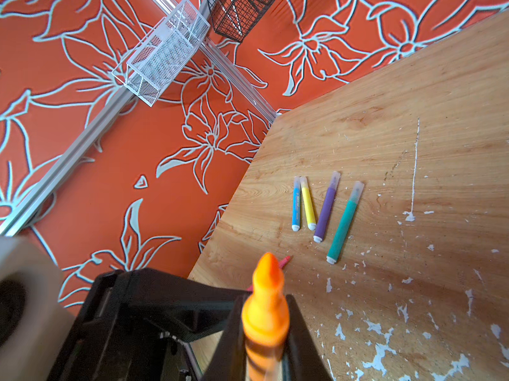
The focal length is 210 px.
[request] Would you agree or disagree with calling it a mistake to say the green pen at [358, 188] is right of the gripper from the camera's view?
[reply] Disagree
[request] If x were measured rightward from the left edge, which of the green pen at [358, 188] and the image centre would have the higher x, the object or the centre?
[reply] The object
